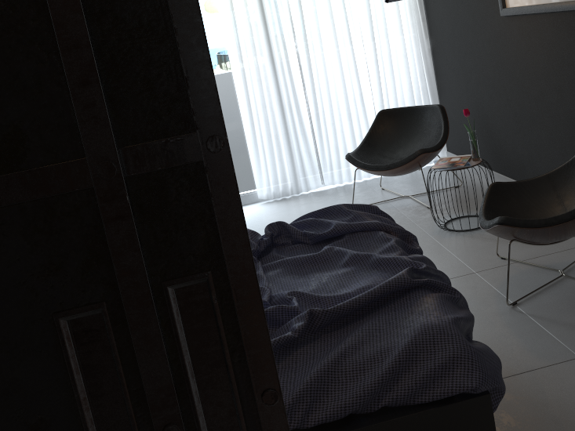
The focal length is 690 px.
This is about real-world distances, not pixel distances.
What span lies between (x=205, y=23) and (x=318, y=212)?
3238 millimetres

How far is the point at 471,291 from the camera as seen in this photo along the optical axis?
3.72 meters

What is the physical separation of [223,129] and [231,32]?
5434 millimetres

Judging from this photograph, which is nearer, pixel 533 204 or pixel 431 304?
pixel 431 304

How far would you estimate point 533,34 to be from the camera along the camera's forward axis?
4.32m

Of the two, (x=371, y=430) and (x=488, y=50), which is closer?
(x=371, y=430)

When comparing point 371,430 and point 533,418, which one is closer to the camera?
point 371,430

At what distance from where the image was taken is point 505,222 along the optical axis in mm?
3318

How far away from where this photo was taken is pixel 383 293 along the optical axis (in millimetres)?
2495

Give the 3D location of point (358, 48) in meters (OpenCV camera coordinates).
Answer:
(0.65, -1.52, 6.17)

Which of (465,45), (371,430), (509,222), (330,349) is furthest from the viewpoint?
(465,45)

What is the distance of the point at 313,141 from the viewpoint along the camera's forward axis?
6330mm

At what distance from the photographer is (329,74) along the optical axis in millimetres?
6221

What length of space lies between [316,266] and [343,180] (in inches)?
140

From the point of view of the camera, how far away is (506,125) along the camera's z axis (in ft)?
16.7

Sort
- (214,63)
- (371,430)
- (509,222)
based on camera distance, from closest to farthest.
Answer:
1. (371,430)
2. (509,222)
3. (214,63)

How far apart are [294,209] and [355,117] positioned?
3.56 ft

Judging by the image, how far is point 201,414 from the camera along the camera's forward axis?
922 mm

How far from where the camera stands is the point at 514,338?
316cm

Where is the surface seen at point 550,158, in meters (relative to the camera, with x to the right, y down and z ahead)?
(1.74, -0.37, 4.53)

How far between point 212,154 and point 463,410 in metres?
1.65

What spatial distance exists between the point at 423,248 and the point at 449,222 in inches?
19.9

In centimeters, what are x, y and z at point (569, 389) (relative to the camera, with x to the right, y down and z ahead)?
(108, 67, 271)
